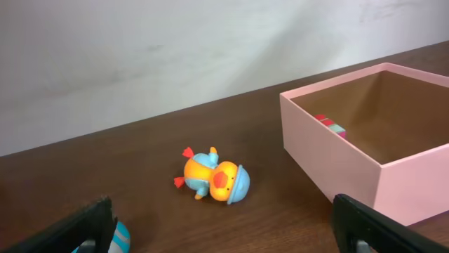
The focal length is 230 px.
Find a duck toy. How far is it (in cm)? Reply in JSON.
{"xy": [220, 179], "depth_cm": 29.1}
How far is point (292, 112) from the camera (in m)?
0.314
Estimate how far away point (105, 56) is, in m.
0.527
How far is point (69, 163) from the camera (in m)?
0.491
